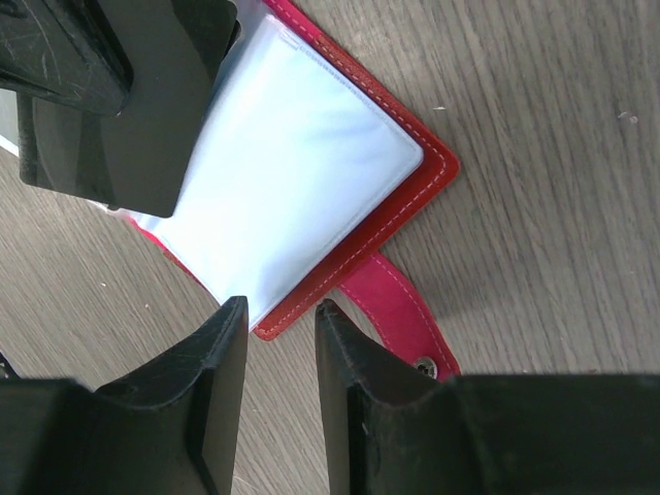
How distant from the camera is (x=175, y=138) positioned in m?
0.14

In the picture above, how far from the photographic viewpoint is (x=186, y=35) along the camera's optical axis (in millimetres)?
122

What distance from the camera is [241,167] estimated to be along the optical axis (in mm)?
144

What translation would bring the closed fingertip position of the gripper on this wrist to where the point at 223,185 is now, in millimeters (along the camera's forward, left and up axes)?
(3, 19, 41)

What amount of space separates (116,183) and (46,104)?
3.1 centimetres

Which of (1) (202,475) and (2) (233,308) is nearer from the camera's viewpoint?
(1) (202,475)

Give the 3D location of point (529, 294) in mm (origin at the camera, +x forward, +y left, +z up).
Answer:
(153, -65, -16)

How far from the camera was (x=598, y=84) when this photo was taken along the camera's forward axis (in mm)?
123

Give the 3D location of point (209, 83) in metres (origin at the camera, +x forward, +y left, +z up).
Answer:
(0.132, 0.037, 0.050)

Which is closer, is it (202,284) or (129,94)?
(129,94)

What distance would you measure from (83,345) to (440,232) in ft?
0.62

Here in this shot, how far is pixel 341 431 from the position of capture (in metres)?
0.07

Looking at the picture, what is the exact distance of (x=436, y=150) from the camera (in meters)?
0.14

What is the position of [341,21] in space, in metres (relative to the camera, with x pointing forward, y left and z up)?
(0.129, -0.003, 0.065)

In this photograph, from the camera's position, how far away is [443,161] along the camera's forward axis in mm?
137

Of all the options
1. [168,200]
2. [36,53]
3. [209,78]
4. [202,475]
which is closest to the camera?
[202,475]

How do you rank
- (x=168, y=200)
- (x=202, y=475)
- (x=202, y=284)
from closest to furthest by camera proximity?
1. (x=202, y=475)
2. (x=168, y=200)
3. (x=202, y=284)

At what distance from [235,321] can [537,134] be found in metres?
0.10

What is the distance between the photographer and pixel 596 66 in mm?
122

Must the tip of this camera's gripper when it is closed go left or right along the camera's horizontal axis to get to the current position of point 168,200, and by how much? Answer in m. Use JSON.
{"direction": "left", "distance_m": 0.042}

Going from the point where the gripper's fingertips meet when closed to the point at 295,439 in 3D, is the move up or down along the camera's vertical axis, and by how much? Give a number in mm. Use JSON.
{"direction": "down", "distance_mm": 73}

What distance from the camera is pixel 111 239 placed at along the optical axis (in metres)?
0.18

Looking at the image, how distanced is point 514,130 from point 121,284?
168 mm

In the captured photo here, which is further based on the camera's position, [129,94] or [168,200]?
[168,200]

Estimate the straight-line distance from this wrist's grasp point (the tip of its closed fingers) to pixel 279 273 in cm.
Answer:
1.3
